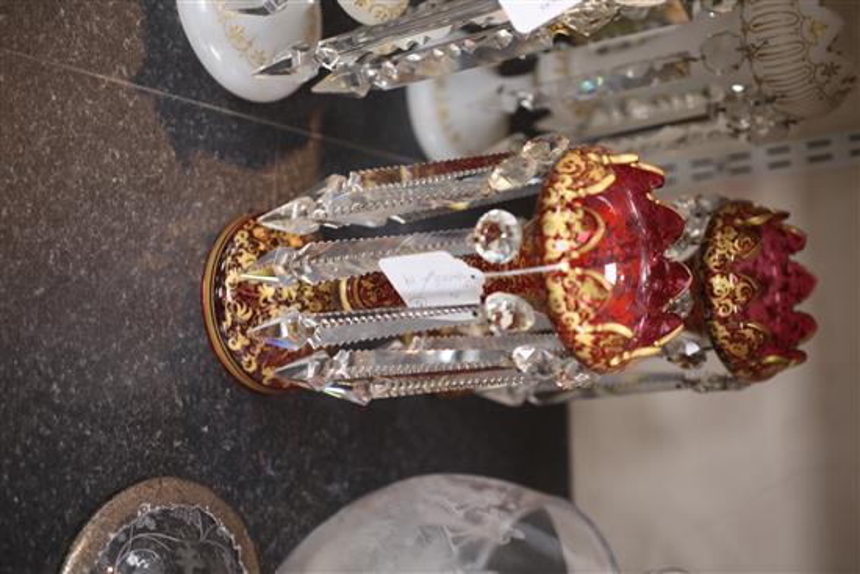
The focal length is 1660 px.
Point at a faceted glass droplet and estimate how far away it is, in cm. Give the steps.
Pixel: (498, 236)
Edge pixels: (494, 263), (501, 210)
Size in pixels = sqrt((501 - 494)**2 + (263 - 210)**2) = 53 px
True size ~ 2.3 cm
Depth = focal length * true size / size in pixels = 1660 * 2.3 / 53 = 72.0 cm
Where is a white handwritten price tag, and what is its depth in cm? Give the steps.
Pixel: (433, 279)
Edge pixels: (380, 268), (482, 288)
Size in pixels = sqrt((482 - 380)**2 + (288 - 268)**2) = 104 px
True size ~ 4.7 cm
Depth = focal length * true size / size in pixels = 1660 * 4.7 / 104 = 75.0 cm
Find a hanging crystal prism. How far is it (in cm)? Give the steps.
Pixel: (418, 191)
Edge pixels: (258, 219), (552, 163)
Size in pixels = sqrt((552 - 258)**2 + (219 - 163)**2) = 299 px
True size ~ 14.1 cm
Depth = focal length * true size / size in pixels = 1660 * 14.1 / 299 = 78.3 cm
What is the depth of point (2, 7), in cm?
75.3
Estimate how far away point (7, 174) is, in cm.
74.6
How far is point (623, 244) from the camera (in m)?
0.74
